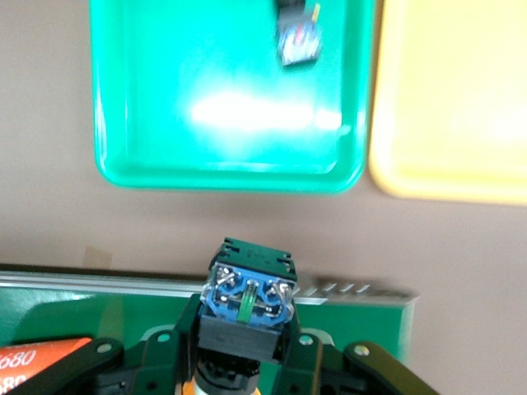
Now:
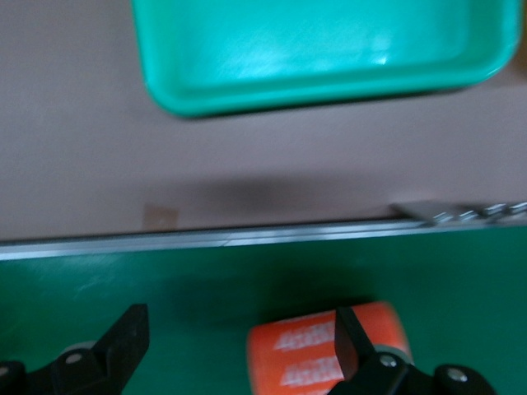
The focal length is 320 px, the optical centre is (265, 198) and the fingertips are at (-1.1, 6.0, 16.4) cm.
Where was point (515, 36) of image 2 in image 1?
[361, 166]
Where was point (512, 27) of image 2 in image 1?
[360, 159]
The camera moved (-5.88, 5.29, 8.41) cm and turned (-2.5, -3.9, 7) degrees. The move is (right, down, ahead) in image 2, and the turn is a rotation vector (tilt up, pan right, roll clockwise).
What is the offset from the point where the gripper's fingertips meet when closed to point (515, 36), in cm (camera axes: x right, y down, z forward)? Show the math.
Same point in image 1: (361, 166)
Lens distortion: small
Without the rotation = (361, 166) rotated by (2.5, 3.9, -7) degrees = (380, 138)
Parallax in x = 380 - 515 = -135 px
Pixels from centre = 380 - 265 = 115 px
Depth = (focal length · move right - pixels from centre · move ahead) / parallax = (320 · (-5.88) - 115 · 8.41) / (-135) = (-1881.6 - 967.15) / (-135) = -2848.75 / (-135) = 21.1 cm
Right of the camera ≈ 16.6 cm
Down from the camera ≈ -10.8 cm
From the fingertips = (right, down, depth) - fingertips = (16.6, -10.8, 21.1) - (-1.1, 6.0, 16.4) = (17.7, -16.8, 4.7) cm
Is that point where the fingertips would close? no
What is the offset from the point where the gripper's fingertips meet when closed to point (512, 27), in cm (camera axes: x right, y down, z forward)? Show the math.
Same point in image 1: (360, 159)
Lens distortion: small
Without the rotation = (360, 159) rotated by (2.5, 3.9, -7) degrees = (378, 131)
Parallax in x = 378 - 512 = -134 px
Pixels from centre = 378 - 265 = 113 px
Depth = (focal length · move right - pixels from centre · move ahead) / parallax = (320 · (-5.88) - 113 · 8.41) / (-134) = (-1881.6 - 950.33) / (-134) = -2831.93 / (-134) = 21.1 cm
Right of the camera ≈ 16.4 cm
Down from the camera ≈ -11.4 cm
From the fingertips = (right, down, depth) - fingertips = (16.4, -11.4, 21.1) - (-1.1, 6.0, 16.4) = (17.5, -17.4, 4.7) cm
Is that point where the fingertips would close? no
